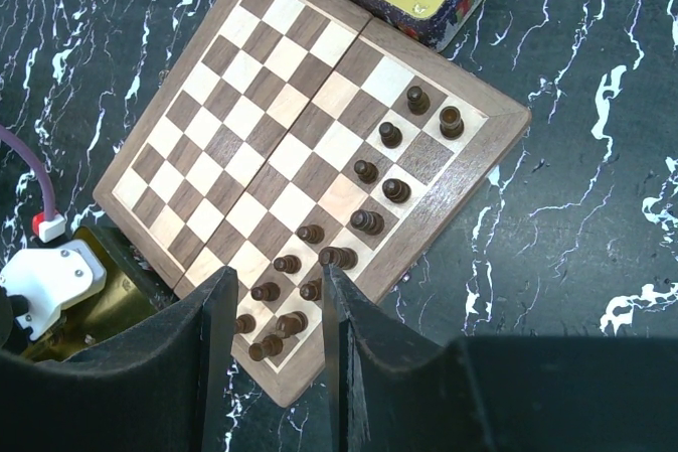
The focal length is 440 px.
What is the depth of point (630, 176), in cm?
29.0
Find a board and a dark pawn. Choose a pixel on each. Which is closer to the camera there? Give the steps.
Board: pixel (300, 188), depth ≈ 35.4 cm
Dark pawn: pixel (394, 188), depth ≈ 28.6 cm
Depths: 28.6 < 35.4
Closer to the camera: dark pawn
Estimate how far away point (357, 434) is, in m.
0.078
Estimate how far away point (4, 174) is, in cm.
53.7
